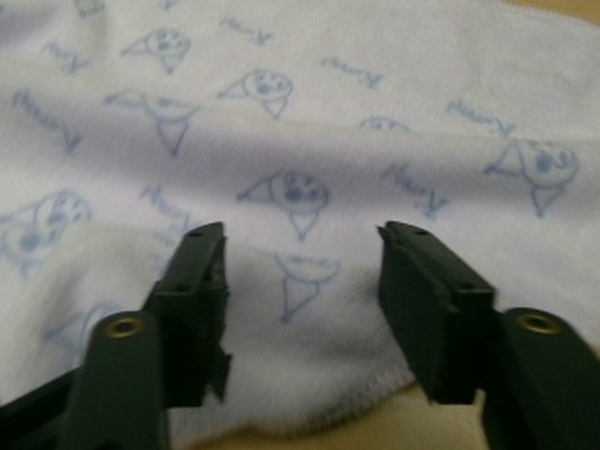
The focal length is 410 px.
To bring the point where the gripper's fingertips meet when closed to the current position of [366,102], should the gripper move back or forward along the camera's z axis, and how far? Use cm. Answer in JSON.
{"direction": "forward", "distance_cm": 5.8}

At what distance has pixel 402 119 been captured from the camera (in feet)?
0.55

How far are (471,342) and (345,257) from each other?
0.05 metres

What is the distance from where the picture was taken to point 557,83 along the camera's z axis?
182 mm

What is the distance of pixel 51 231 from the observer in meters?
0.12

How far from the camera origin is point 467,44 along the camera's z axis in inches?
7.58

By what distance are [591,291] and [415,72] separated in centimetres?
11.1

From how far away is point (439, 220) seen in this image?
13.7 centimetres

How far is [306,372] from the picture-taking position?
0.10 m

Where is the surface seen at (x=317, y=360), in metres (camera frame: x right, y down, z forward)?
(0.004, 0.033, 0.100)

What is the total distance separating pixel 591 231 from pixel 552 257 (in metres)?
0.02

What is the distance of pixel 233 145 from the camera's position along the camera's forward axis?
0.427 ft

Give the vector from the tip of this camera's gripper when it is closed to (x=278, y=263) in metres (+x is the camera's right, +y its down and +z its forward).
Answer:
(-0.006, 0.004, 0.000)

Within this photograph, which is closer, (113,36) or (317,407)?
(317,407)

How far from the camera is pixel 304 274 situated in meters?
0.11

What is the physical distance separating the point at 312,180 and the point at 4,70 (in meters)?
0.13

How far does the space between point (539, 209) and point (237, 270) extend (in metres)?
0.10

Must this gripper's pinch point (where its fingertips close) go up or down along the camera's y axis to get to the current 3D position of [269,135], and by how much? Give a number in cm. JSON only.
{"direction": "up", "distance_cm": 3.5}

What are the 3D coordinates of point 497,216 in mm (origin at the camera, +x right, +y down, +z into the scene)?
(65, -3, 140)

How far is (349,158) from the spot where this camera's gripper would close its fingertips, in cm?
3.7

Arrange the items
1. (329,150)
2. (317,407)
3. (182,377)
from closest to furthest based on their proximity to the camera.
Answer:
1. (182,377)
2. (317,407)
3. (329,150)

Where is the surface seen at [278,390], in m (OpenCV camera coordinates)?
(-0.005, 0.039, 0.095)

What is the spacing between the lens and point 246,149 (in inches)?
5.14

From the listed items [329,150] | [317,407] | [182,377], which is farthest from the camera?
[329,150]

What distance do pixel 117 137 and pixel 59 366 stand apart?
3.11 inches

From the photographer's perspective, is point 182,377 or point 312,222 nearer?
point 182,377

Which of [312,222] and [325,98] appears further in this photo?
[325,98]
